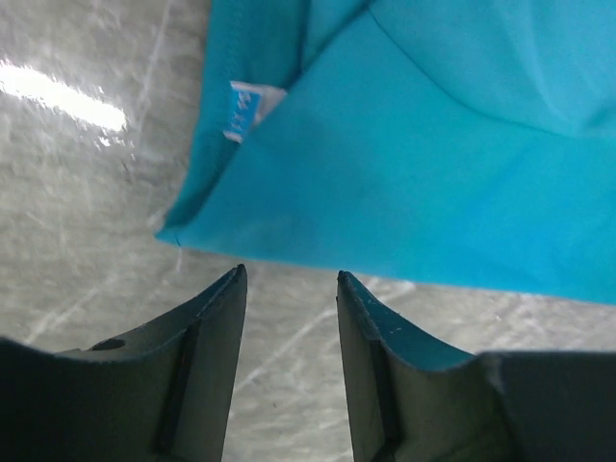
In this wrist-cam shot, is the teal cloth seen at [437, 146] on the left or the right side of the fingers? right
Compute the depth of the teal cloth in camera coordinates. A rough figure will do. around 19 centimeters
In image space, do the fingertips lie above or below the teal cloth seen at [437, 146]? below
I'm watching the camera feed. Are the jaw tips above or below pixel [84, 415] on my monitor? above
